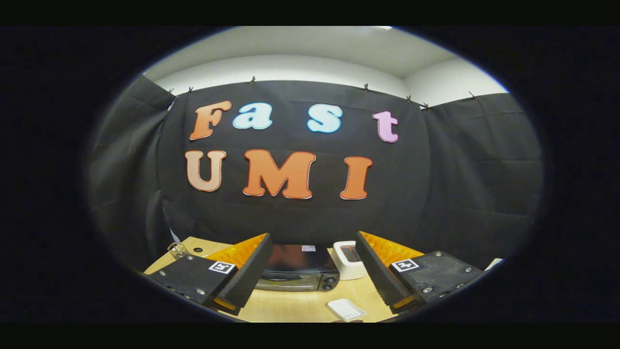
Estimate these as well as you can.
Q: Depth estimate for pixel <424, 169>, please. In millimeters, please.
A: Approx. 911 mm
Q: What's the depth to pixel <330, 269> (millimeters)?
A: Approx. 494 mm
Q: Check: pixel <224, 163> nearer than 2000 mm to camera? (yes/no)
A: Yes
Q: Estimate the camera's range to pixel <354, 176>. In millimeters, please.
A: Approx. 868 mm
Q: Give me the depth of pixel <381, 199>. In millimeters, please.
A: Approx. 896 mm
